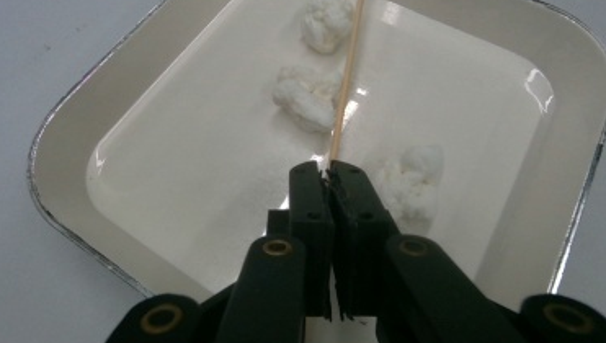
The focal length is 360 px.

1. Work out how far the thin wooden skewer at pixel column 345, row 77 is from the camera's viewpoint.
13.6 centimeters
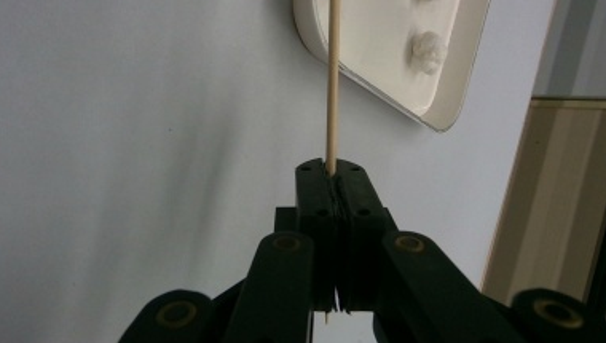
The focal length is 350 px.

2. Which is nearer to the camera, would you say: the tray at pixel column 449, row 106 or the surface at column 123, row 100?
the surface at column 123, row 100
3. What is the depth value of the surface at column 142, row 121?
10.5 centimeters
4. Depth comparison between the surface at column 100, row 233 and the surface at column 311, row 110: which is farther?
the surface at column 311, row 110
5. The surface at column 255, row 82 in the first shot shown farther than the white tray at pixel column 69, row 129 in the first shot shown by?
2.2 centimeters
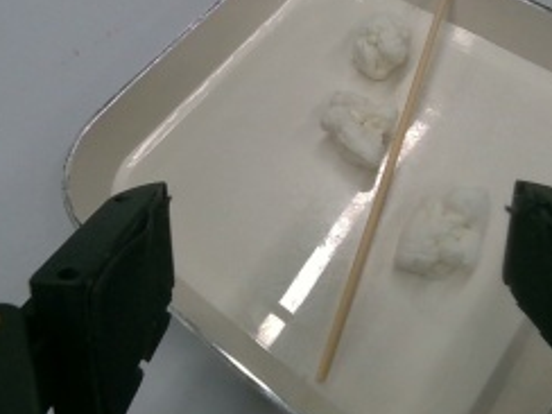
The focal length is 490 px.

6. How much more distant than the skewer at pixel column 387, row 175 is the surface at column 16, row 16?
4.6 centimeters
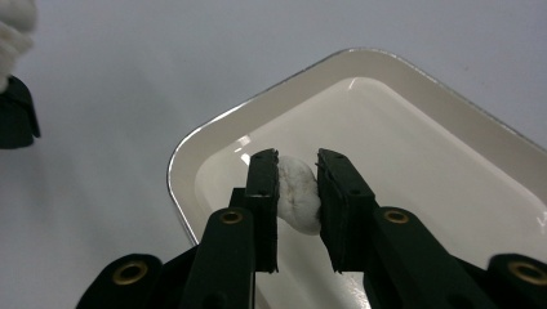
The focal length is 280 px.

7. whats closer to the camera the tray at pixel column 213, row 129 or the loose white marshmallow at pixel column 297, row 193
the loose white marshmallow
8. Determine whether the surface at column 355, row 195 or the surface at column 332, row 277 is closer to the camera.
the surface at column 355, row 195
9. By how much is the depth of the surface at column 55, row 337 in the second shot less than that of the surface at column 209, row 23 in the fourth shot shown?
13.6 centimeters
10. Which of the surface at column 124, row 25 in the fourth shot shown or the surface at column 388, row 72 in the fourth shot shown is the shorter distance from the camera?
the surface at column 388, row 72 in the fourth shot shown
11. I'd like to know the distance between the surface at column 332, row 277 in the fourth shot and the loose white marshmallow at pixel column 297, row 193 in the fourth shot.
5.0 centimeters
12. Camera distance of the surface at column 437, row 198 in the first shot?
11.8 centimeters
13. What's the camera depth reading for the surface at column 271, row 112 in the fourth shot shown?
16.6 centimeters
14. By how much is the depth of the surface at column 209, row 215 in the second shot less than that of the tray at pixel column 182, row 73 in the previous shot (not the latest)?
4.3 centimeters
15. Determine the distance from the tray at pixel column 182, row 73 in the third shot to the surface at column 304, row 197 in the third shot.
6.2 centimeters
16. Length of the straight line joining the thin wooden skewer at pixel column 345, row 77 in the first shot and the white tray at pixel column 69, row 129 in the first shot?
9.9 centimeters
